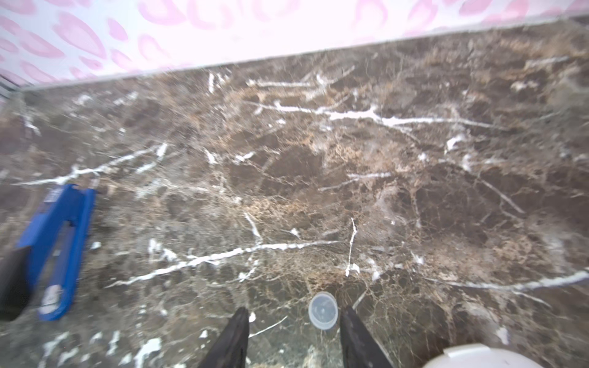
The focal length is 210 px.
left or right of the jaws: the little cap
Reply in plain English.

Aligning the TCP with the little cap requires a shift to the right.

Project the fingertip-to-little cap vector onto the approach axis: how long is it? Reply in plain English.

The forward offset of the little cap from the gripper's fingertips along the gripper's pointing direction is 6.3 cm.

